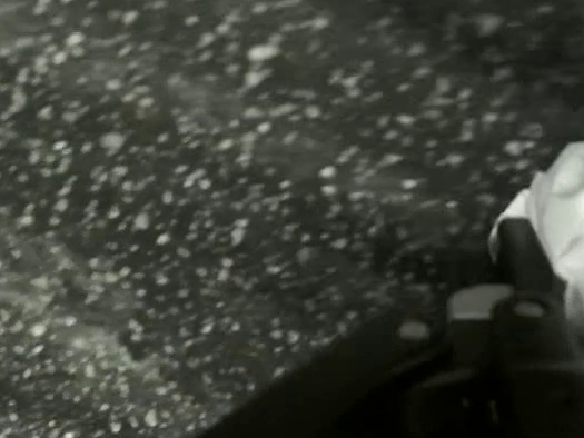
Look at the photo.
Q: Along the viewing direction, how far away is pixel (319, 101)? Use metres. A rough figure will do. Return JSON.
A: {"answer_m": 0.16}
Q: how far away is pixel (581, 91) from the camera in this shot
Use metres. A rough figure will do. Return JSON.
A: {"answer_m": 0.15}
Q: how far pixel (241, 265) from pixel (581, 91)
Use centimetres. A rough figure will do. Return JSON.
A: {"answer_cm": 8}
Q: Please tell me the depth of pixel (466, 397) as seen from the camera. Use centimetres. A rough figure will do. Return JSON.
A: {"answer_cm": 10}
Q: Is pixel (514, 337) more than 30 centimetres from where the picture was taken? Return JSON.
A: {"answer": false}
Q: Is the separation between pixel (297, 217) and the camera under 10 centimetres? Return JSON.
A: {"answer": false}
